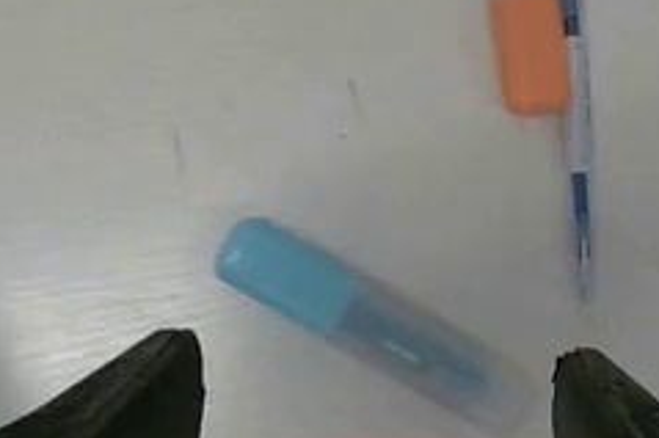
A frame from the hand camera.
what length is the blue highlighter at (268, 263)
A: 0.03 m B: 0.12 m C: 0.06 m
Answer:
B: 0.12 m
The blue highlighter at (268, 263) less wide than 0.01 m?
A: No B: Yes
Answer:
A: No
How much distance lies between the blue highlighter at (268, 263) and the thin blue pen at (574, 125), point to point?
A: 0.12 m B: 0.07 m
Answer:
A: 0.12 m
